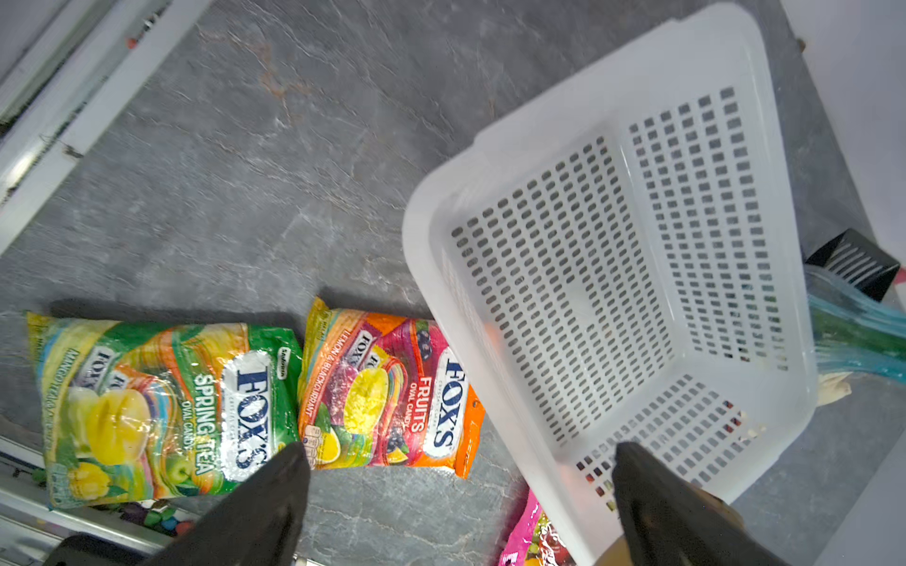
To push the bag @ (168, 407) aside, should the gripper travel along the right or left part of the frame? left
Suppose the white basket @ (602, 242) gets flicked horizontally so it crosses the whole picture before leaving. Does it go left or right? left
